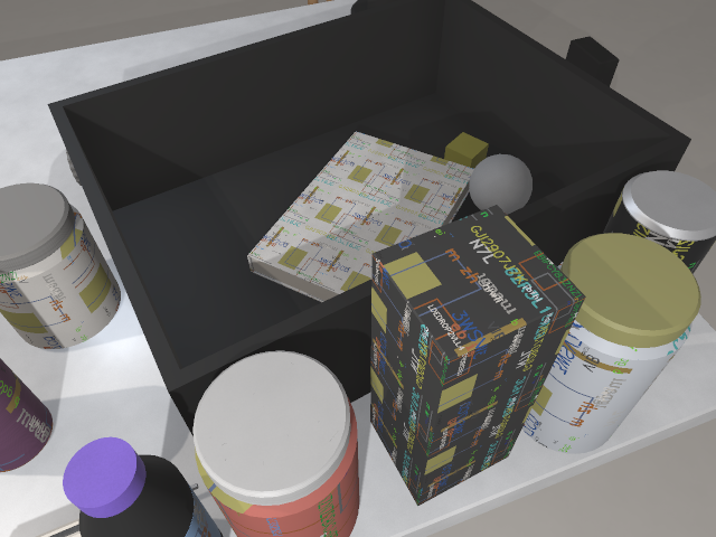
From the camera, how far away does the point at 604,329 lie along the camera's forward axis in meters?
0.288

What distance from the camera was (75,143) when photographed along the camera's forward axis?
0.427 meters

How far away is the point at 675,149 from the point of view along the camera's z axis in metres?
0.418

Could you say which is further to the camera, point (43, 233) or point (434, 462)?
point (43, 233)

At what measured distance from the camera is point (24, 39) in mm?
2149

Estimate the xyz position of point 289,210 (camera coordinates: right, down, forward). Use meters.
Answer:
(-0.062, -0.052, 0.514)

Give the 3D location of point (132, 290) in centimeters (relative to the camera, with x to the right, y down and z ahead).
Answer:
(-13.3, 1.3, 33.6)

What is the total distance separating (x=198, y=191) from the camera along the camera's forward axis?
1.851ft

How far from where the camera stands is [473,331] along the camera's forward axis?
0.787 feet

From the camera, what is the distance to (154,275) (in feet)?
1.625

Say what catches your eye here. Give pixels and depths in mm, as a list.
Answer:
- box (462, 346): 235 mm
- jar (280, 448): 264 mm
- ball (500, 184): 496 mm
- book (358, 215): 509 mm

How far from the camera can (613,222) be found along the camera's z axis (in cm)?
39.8

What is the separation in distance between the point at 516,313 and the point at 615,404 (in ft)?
0.434

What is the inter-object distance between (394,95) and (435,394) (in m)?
0.454

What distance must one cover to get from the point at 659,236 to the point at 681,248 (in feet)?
0.055

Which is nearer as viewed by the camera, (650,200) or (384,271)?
(384,271)

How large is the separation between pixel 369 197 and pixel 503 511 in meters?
0.760
